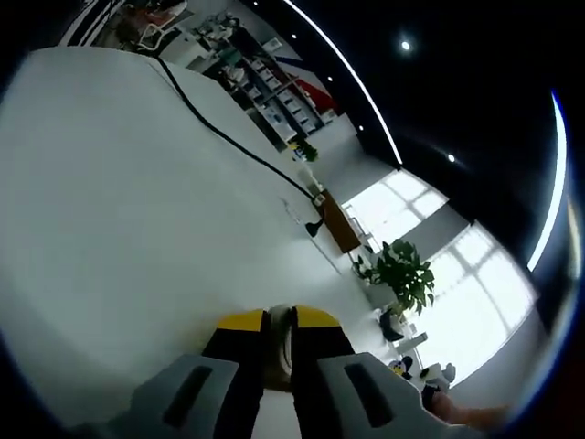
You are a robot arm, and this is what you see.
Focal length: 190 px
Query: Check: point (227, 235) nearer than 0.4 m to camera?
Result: yes
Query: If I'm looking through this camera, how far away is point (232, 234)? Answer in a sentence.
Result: The scene depth at point (232, 234) is 0.18 m.
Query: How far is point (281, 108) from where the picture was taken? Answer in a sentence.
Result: The camera sees point (281, 108) at a depth of 4.91 m.
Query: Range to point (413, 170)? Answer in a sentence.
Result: Along the camera's viewing axis, point (413, 170) is 3.80 m out.
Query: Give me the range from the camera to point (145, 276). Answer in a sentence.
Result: Along the camera's viewing axis, point (145, 276) is 0.08 m out.
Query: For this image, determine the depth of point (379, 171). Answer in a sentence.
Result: Measured from the camera, point (379, 171) is 4.65 m away.
